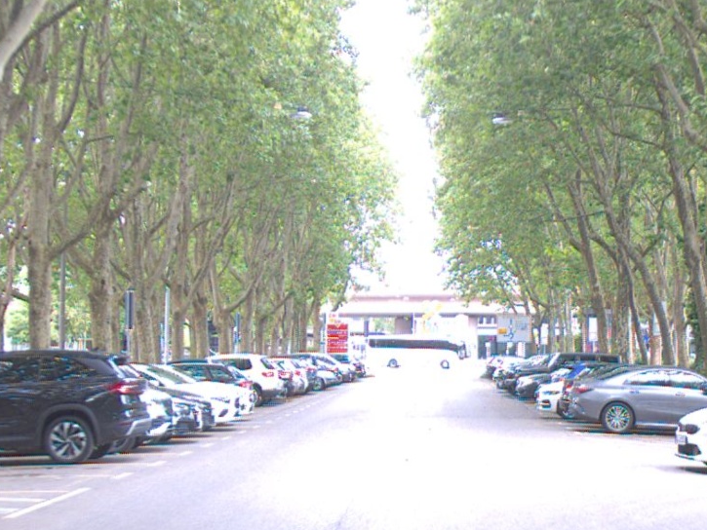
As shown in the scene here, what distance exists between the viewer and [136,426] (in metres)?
23.7

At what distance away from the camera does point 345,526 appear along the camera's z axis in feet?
46.7

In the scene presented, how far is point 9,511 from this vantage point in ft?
54.1

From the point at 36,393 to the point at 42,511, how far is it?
24.6 feet

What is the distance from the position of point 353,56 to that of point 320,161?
15.6ft

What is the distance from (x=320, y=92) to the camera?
61.9 meters

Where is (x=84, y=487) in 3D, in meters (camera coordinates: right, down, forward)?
(-3.28, 2.60, 19.53)

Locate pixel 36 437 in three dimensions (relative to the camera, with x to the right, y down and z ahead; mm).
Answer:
(-4678, 2457, 23708)

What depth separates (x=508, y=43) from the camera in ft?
118

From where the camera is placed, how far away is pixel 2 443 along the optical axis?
2365 cm

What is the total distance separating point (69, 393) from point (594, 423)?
13442 mm

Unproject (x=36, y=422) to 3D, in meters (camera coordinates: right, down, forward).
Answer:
(-4.67, 2.23, 23.68)

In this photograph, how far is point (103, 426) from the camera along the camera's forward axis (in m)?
23.6

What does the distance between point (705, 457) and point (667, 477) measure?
1.51 metres

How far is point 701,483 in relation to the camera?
64.5 feet

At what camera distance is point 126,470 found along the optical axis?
2265 cm
